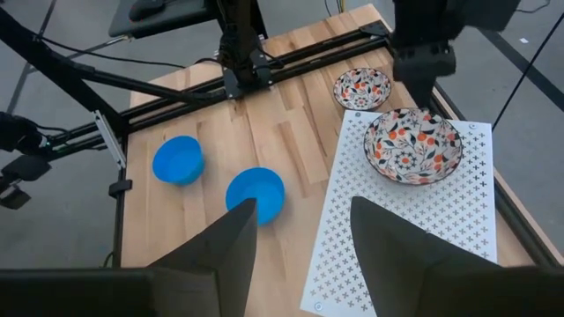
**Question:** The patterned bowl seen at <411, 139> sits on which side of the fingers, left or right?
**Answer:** Right, as far as I can tell.

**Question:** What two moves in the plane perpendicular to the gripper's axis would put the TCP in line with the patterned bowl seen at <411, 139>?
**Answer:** Move 181 millimeters right and 60 millimeters down.

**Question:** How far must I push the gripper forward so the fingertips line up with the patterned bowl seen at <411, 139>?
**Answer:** 299 millimeters in the pointing direction.

